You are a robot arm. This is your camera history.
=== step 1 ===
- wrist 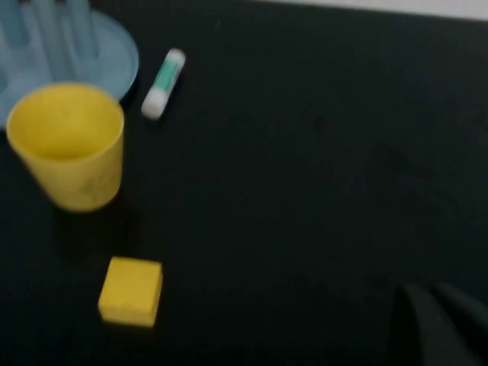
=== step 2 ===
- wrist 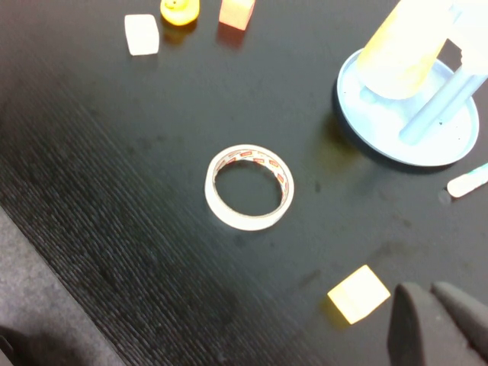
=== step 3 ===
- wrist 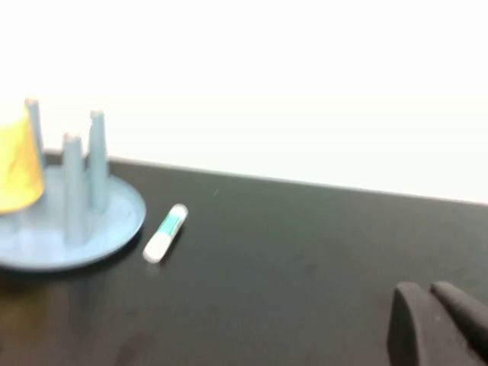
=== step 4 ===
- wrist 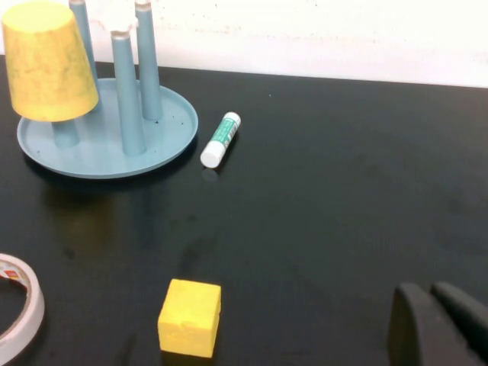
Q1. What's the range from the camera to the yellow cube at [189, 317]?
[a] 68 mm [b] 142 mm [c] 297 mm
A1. c

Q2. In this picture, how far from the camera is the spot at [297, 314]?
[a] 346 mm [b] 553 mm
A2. a

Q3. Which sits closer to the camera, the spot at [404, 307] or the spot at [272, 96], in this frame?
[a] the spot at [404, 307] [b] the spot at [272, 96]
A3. a

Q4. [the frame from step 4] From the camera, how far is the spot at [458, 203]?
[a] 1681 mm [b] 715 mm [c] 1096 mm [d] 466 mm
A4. d

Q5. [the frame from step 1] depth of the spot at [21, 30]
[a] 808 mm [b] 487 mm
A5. b

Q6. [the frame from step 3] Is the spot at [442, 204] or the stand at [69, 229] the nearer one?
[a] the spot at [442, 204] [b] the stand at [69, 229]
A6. b

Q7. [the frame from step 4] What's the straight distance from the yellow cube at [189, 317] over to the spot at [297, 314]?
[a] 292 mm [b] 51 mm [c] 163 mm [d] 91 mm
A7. d

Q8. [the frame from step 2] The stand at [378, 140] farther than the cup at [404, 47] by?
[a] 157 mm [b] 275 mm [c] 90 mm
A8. c

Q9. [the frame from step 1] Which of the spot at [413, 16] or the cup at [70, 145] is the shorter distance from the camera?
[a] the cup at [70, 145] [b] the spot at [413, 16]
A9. a

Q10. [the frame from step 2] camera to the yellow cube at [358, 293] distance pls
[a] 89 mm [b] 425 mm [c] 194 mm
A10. b

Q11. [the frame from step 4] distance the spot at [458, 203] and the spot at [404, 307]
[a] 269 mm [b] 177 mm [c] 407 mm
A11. c

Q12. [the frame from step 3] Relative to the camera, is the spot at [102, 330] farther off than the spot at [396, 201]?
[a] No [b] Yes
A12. a

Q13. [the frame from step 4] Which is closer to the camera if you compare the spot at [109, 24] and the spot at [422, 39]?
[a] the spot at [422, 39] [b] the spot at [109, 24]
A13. b

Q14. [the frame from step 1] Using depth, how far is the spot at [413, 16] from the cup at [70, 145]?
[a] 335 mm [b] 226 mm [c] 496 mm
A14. c

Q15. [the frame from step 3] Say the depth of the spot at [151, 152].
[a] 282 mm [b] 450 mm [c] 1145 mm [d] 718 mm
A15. d

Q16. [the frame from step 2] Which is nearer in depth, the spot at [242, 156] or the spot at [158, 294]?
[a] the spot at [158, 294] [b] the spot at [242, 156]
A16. a

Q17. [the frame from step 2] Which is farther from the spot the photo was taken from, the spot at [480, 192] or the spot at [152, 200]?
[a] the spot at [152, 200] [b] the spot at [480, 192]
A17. b

